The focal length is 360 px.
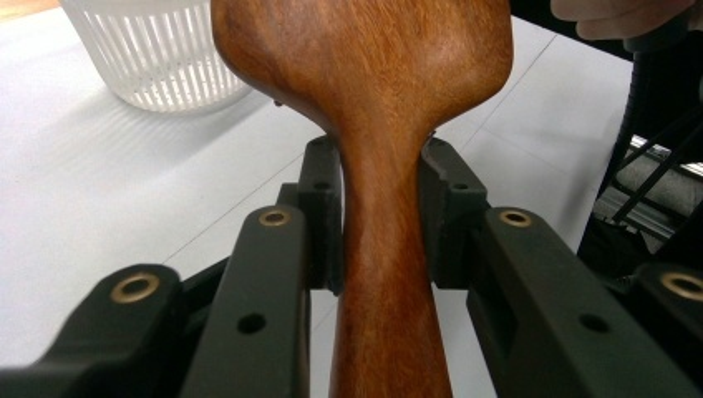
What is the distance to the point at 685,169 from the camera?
1.284m

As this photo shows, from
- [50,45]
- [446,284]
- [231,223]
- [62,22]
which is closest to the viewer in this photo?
[446,284]

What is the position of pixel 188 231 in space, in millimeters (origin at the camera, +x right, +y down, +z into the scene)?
(-101, 20, 223)

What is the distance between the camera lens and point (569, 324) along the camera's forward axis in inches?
1.94

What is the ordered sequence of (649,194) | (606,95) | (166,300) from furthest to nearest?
1. (649,194)
2. (606,95)
3. (166,300)

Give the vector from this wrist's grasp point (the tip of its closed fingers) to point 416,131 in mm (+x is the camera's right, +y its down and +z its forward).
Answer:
(14, -14, -7)

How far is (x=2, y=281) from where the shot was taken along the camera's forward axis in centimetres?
19.0

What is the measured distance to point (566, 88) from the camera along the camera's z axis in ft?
1.259

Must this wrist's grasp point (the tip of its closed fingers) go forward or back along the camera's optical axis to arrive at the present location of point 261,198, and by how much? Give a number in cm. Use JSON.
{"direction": "forward", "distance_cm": 13.7}

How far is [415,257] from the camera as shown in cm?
8.7

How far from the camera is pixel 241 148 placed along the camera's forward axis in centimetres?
26.9

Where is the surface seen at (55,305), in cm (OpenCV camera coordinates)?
(-15.4, 5.6, 18.6)

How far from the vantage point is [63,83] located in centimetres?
28.5

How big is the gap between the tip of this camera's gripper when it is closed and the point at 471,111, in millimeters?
263

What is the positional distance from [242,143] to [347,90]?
0.632 ft

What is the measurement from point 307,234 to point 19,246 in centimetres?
21.9

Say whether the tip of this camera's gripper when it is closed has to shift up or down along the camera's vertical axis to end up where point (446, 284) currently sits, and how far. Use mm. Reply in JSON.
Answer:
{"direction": "down", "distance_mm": 24}

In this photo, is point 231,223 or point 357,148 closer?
point 357,148

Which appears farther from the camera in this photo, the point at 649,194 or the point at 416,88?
the point at 649,194

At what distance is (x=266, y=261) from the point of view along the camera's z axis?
0.064m

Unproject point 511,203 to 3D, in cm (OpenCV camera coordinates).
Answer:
(12.2, 0.3, 27.3)

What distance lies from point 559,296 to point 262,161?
235 millimetres

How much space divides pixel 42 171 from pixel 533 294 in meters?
0.293

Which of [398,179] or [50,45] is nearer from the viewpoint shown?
[398,179]

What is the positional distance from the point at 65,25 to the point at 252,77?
1.170 ft

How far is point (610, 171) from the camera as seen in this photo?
0.317 m

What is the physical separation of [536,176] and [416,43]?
0.783 ft
